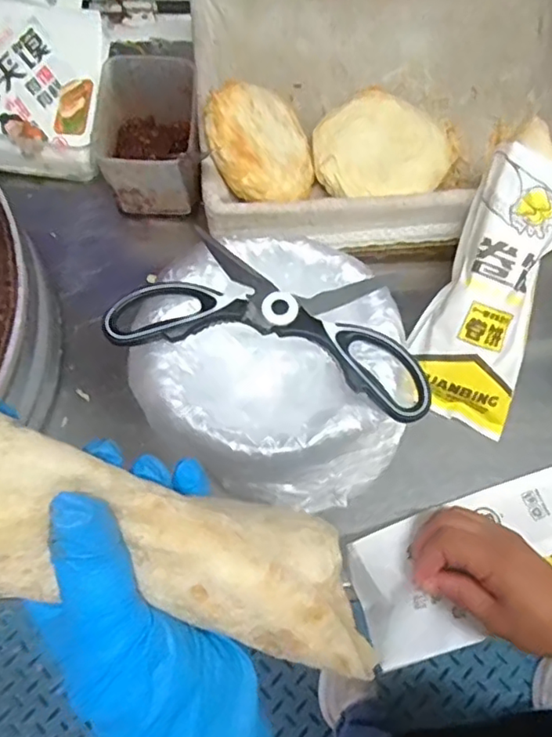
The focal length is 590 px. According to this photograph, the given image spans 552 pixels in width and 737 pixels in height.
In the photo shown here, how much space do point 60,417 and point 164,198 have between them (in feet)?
0.66

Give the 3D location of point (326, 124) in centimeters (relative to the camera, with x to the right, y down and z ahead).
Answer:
(4.4, -21.1, 50.8)

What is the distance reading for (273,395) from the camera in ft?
1.45

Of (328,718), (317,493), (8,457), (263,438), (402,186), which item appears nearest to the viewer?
(8,457)

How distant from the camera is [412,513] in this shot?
43.4 cm

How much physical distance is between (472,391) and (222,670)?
0.935 ft

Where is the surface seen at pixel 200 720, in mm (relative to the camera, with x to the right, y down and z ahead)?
(-30, 137, 228)

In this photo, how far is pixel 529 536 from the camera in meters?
0.42

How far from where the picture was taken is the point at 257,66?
564 millimetres

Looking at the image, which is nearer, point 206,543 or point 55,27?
point 206,543

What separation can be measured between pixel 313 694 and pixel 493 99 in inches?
40.21

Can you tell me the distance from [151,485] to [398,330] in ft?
0.75

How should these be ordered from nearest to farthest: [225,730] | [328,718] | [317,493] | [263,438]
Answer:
[225,730] → [263,438] → [317,493] → [328,718]

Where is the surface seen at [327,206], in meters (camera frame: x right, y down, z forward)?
(0.040, -0.125, 0.453)

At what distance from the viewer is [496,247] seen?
420 mm

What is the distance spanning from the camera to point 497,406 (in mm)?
450

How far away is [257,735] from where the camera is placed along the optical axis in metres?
0.24

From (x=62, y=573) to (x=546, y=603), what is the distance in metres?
0.28

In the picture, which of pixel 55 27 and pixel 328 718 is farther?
pixel 328 718

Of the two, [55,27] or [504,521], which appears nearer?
[504,521]

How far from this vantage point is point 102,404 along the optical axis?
468 millimetres

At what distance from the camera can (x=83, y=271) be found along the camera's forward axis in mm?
510

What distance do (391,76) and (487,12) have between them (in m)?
0.10
